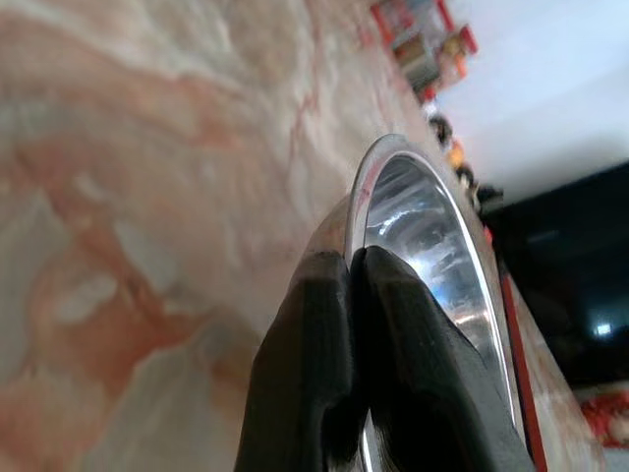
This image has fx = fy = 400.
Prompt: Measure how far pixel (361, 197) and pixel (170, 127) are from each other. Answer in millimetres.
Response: around 129 mm

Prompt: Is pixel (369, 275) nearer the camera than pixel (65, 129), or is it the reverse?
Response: pixel (369, 275)

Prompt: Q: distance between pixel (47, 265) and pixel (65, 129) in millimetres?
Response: around 55 mm

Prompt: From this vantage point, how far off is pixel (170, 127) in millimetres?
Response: around 199 mm

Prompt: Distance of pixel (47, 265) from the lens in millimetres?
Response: around 129 mm

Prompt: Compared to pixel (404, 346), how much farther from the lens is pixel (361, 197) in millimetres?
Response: around 50 mm

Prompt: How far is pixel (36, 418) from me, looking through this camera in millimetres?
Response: around 112 mm

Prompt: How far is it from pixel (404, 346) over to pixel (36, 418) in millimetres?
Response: around 110 mm

